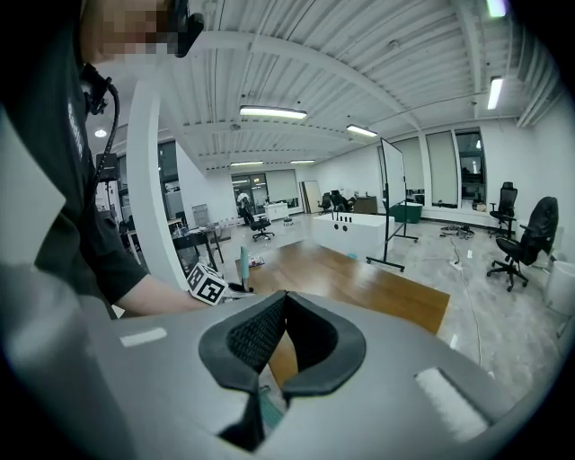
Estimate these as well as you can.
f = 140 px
The spot at pixel (200, 122) and the mop grip at (243, 264) sit about 3.10 m from each other.
In this image, the depth of the spot at pixel (229, 124) is roughly 2.29 m.
Comparing how far the mop grip at (243, 264) and the spot at pixel (172, 276) are from the camera, the nearer is the mop grip at (243, 264).
The distance between the lens and the spot at pixel (410, 210) is 2.91 m.
Straight-line distance, the spot at pixel (345, 126) to the spot at pixel (172, 276): 4.61 m.
The spot at pixel (345, 126) is more remote from the camera than the spot at pixel (200, 122) by 1.08 m.
In camera coordinates, the spot at pixel (196, 172) has a depth of 4.49 m.
